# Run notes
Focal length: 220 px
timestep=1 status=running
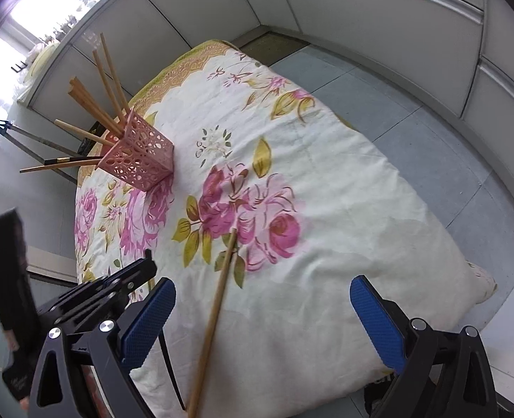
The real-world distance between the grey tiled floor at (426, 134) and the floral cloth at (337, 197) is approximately 52.6 cm.
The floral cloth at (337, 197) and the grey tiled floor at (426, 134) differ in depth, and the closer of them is the floral cloth.
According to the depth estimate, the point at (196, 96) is 36.7 cm from the camera.
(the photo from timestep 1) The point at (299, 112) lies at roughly 24.1 cm from the camera.
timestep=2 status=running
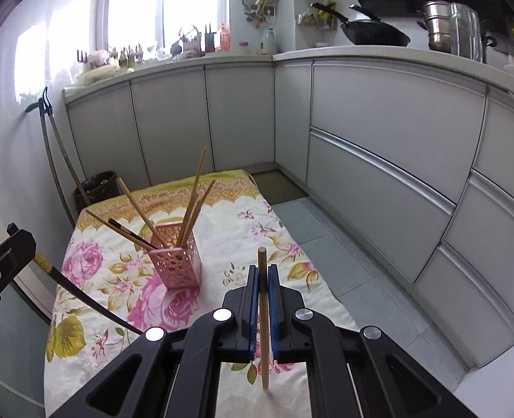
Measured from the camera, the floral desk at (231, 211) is 56.4 cm away.
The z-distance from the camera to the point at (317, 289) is 35.4 cm.
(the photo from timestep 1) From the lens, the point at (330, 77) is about 66.2 cm away.
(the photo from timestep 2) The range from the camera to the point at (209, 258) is 43.5 cm.
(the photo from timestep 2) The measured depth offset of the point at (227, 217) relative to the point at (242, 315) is 46.3 cm.
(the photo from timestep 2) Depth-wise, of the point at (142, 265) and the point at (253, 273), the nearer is the point at (253, 273).
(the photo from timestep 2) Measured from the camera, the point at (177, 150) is 115.3 cm away.
